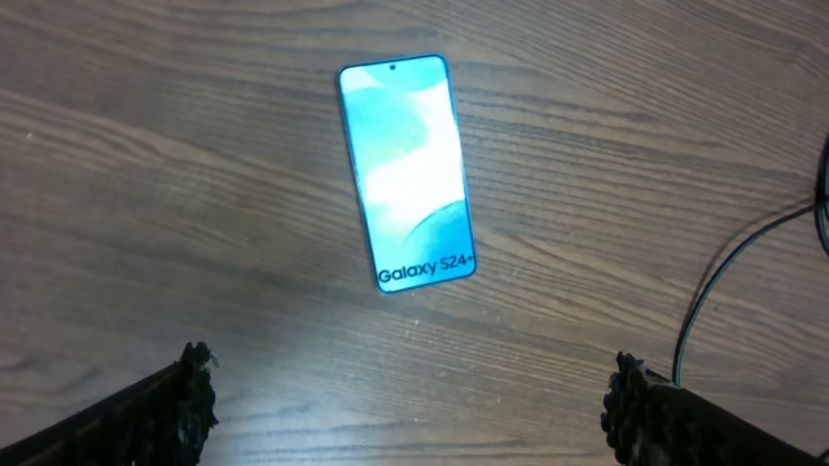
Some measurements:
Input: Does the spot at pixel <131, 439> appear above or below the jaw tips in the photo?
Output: below
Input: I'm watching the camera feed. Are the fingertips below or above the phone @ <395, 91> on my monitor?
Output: below
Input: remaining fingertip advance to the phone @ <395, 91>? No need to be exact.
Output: 22 cm
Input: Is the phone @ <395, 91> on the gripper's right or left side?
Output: left
